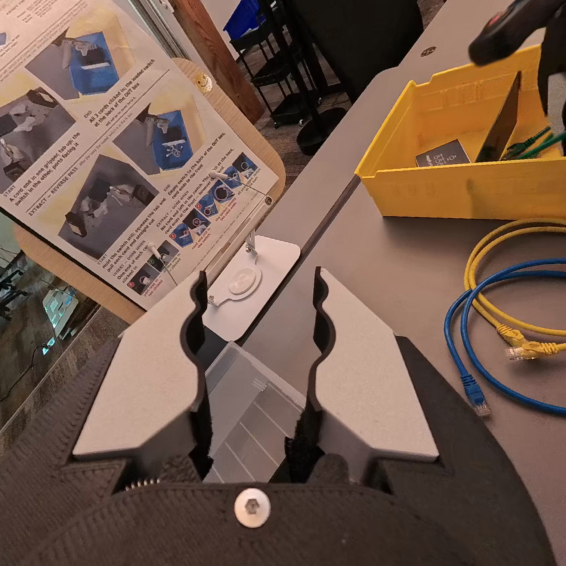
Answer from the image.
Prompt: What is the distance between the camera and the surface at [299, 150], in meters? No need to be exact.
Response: around 2.31 m

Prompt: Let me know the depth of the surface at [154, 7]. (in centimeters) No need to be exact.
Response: around 371 cm

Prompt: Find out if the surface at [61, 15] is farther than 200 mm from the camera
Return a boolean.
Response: true

